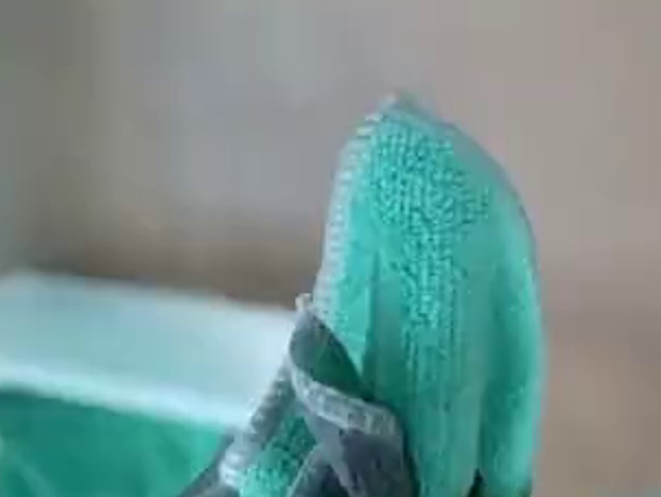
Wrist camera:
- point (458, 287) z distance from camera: 124 mm
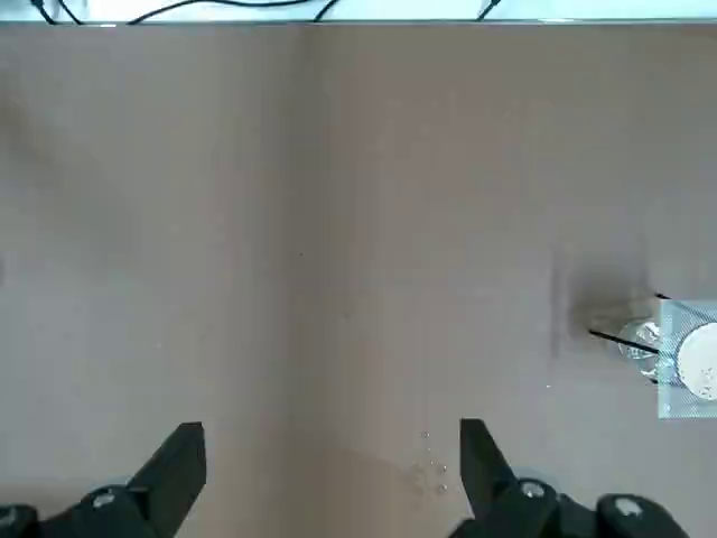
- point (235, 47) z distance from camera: 567 mm
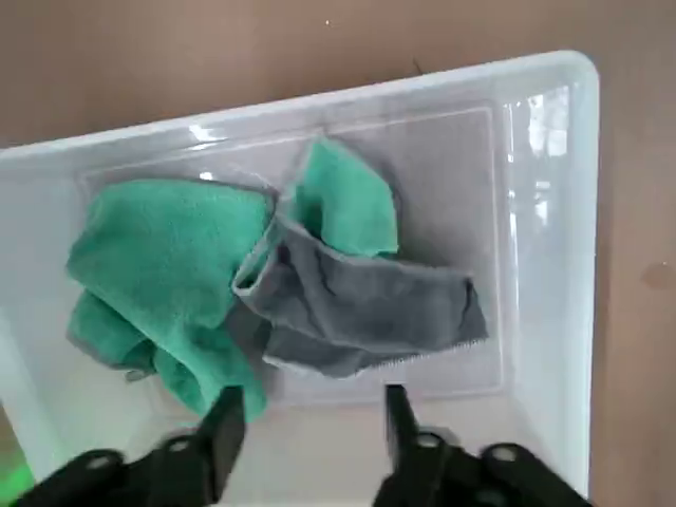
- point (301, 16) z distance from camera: 251 mm
